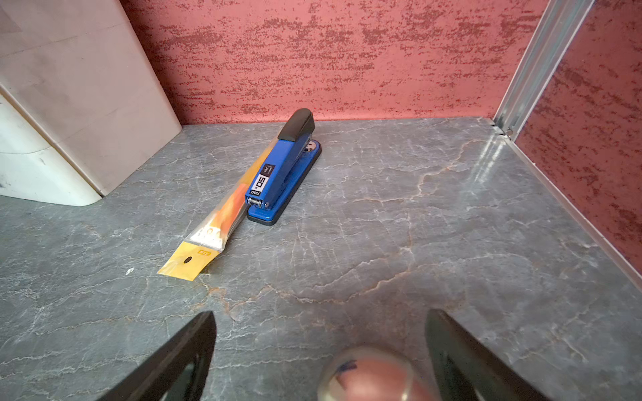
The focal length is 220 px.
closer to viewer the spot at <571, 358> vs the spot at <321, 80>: the spot at <571, 358>
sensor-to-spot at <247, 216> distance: 253 millimeters
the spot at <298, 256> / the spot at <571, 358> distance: 207 millimeters
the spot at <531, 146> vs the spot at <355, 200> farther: the spot at <531, 146>
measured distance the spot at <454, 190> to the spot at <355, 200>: 115 millimeters
